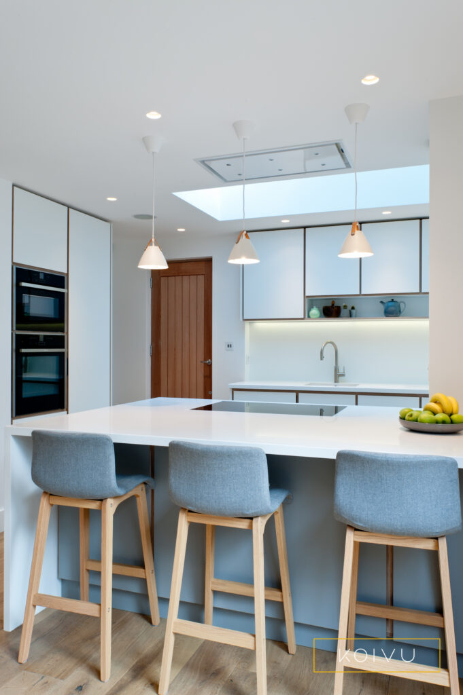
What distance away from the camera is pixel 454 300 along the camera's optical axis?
101 inches

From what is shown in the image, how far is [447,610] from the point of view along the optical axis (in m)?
1.66

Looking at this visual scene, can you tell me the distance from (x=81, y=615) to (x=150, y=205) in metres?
3.20

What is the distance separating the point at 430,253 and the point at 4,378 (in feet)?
9.76

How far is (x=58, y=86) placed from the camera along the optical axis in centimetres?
244

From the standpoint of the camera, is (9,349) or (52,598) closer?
(52,598)

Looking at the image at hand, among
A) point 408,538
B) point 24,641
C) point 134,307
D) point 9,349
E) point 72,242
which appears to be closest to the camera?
point 408,538

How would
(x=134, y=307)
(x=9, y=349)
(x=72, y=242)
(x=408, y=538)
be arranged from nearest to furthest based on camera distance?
(x=408, y=538)
(x=9, y=349)
(x=72, y=242)
(x=134, y=307)

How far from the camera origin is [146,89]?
2.46 metres

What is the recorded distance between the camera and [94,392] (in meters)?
4.84

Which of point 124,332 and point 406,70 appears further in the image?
point 124,332

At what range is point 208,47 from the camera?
211 cm

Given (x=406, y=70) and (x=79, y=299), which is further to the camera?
(x=79, y=299)

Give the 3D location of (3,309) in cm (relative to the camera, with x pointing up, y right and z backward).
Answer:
(27, -165, -375)

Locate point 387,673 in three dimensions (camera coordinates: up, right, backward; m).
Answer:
(-1.31, 0.62, -2.08)

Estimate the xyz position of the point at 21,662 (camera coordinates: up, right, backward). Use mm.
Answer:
(-1285, -857, -2115)

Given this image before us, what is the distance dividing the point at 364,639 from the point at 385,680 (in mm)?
167

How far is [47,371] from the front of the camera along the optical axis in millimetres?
4230

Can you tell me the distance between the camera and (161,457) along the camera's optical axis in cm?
252

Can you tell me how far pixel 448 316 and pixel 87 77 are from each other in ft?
6.71

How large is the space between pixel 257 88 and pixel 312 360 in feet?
11.1

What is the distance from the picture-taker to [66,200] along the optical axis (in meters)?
4.32

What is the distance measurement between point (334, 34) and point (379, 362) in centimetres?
361
